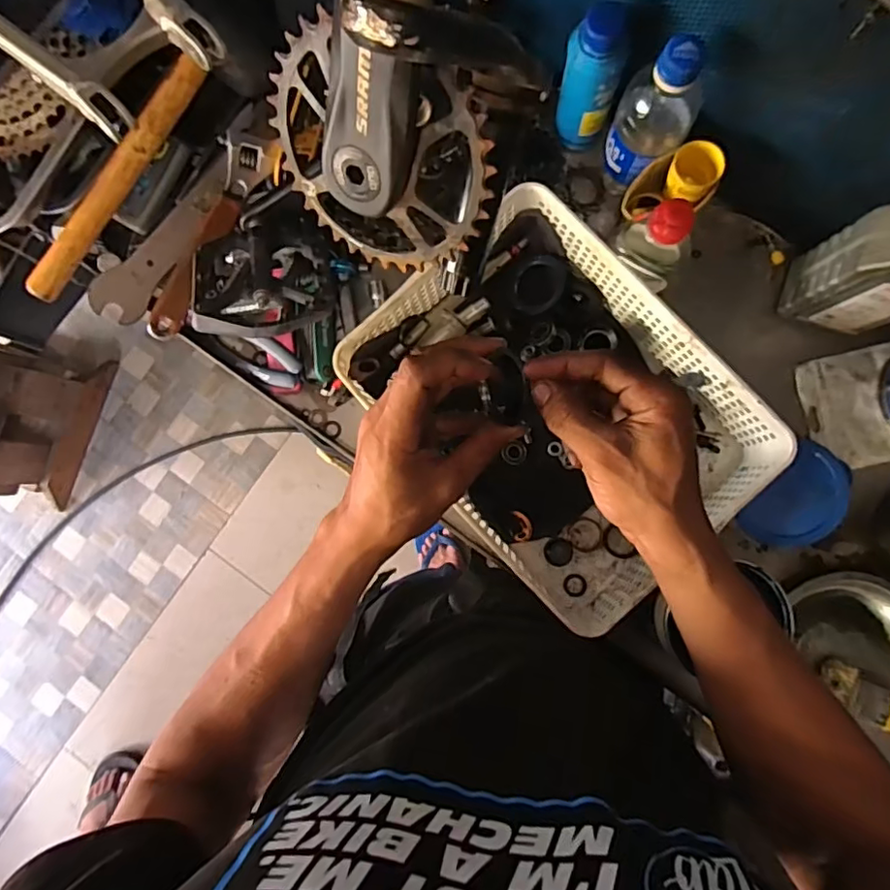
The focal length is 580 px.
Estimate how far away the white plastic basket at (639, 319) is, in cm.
52.5
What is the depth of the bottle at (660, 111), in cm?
48.6
